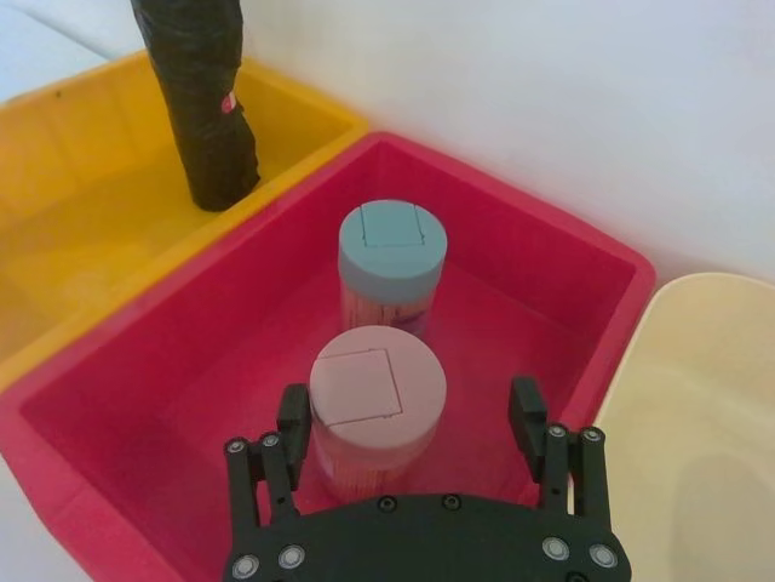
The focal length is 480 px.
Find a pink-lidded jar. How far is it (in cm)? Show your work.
Pixel: (378, 382)
Endpoints: (314, 417), (442, 408)
Span in pixels = √((442 − 314)² + (417 − 408)²) = 128 px
True span ≈ 4.5 cm
Depth = focal length × true span ÷ span in pixels = 480 × 4.5 ÷ 128 = 16.9 cm
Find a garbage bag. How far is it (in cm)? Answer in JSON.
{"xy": [191, 36], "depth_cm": 22.6}
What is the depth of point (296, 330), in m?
0.27
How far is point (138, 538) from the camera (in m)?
0.14
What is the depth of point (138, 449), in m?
0.22
